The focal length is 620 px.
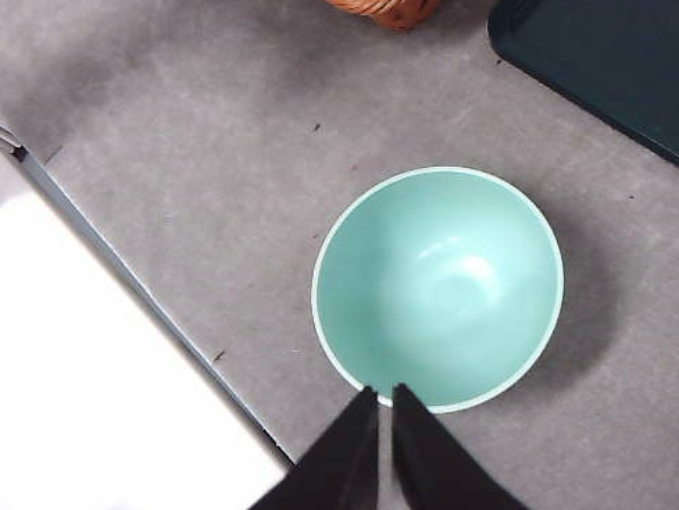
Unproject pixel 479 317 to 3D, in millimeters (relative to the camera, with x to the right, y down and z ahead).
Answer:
(74, 33, 324)

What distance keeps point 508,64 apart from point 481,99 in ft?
0.09

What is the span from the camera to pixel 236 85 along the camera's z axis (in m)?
0.45

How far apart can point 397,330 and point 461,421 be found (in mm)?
57

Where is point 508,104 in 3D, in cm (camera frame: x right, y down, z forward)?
(10.1, -9.0, 36.8)

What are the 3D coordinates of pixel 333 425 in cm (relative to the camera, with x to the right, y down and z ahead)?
(-0.1, 2.8, 10.3)

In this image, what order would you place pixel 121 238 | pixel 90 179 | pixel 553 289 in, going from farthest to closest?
pixel 90 179 > pixel 121 238 > pixel 553 289

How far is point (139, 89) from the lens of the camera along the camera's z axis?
1.559 ft

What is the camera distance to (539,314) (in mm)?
277

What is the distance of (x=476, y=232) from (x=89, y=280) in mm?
259

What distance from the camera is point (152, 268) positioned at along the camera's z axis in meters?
0.41

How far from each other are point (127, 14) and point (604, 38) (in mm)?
360

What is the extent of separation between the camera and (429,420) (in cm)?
10.3

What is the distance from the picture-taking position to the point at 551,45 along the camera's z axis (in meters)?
0.37

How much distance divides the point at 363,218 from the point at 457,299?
0.07 meters

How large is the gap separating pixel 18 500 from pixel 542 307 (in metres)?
0.33

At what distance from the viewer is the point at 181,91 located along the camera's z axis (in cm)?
46.1

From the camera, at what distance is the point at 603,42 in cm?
35.8

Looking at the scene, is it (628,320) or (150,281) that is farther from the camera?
(150,281)

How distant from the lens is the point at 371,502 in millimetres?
104

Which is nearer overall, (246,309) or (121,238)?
(246,309)

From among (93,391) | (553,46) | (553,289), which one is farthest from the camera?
(93,391)

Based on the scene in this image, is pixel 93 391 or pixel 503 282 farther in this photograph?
pixel 93 391
